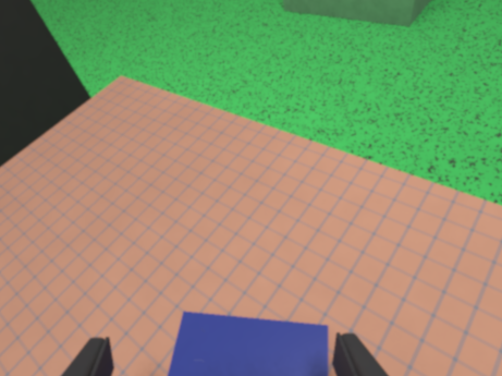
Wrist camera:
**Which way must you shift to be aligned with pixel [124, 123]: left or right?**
left

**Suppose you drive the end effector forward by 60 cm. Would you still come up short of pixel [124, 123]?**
No

